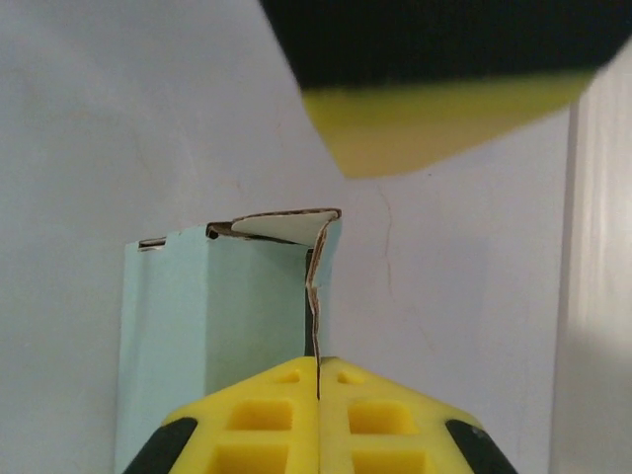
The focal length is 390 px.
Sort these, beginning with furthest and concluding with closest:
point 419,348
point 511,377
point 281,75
point 511,377
point 419,348
point 281,75

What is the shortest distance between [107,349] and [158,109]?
0.431 ft

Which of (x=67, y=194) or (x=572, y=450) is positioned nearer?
(x=67, y=194)

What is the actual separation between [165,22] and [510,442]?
473 mm

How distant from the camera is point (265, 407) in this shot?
0.236 ft

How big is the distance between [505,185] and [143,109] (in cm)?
35.6

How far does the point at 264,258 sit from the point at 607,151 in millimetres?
559

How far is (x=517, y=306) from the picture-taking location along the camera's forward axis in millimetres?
413

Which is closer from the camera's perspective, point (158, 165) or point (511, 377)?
point (158, 165)

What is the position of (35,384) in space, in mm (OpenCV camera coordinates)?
(-130, 69, 179)

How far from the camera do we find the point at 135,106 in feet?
0.686

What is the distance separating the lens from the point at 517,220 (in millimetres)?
421

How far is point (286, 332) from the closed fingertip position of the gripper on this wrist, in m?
0.014

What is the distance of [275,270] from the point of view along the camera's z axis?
10.1cm

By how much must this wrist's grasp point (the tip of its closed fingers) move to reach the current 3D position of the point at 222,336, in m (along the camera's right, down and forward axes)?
(-0.024, -0.009, 0.003)

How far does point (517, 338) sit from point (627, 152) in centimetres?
27.6

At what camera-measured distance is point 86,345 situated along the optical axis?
0.629 ft

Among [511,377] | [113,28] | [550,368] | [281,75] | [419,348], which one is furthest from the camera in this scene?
[550,368]

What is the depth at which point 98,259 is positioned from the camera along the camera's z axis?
0.196 meters

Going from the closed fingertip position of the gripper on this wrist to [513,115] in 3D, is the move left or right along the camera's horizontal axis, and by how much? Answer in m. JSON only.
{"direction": "right", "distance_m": 0.023}

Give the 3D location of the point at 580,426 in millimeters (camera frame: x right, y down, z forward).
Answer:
(310, 221, 448)

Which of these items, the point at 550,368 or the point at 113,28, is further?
the point at 550,368

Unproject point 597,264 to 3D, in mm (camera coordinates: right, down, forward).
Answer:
(347, 33, 469)

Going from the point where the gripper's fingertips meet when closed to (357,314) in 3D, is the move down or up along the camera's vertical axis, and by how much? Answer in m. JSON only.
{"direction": "down", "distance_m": 0.024}

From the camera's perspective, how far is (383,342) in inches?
11.91

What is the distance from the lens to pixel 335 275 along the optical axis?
0.279 m

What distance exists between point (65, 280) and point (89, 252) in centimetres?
1.7
